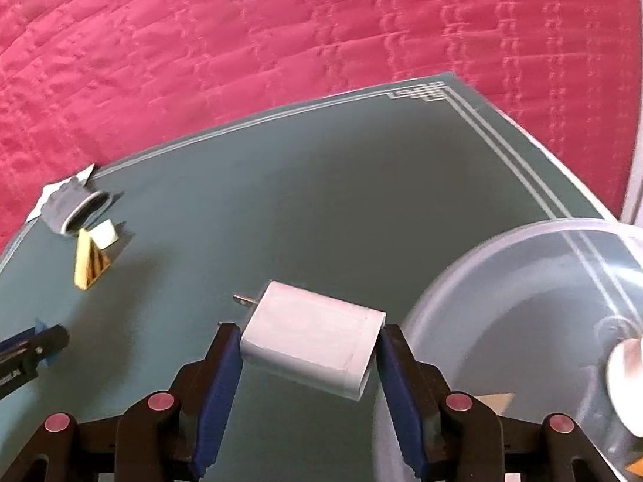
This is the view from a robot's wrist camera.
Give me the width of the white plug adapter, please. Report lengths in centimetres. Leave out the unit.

3.0

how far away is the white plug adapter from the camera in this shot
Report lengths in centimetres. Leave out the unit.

10.9

